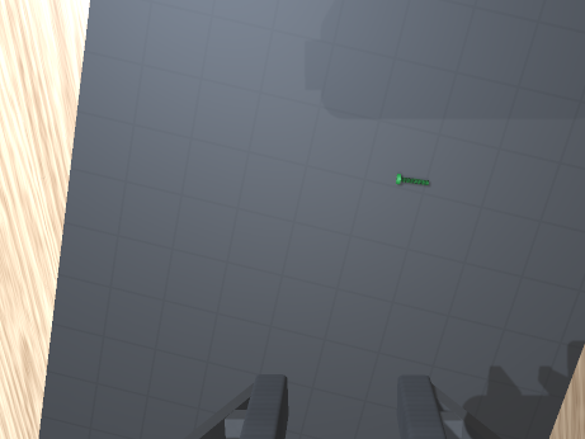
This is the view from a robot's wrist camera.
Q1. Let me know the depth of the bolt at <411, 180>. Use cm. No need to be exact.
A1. 39 centimeters.

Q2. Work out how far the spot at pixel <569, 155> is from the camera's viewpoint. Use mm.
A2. 373 millimeters.

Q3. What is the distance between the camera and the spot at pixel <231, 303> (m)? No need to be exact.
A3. 0.43 meters.

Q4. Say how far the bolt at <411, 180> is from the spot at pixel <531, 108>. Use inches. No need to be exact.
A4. 4 inches.

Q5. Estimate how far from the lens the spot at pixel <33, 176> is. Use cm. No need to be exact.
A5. 43 centimeters.

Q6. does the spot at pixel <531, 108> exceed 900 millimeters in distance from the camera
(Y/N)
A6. N.

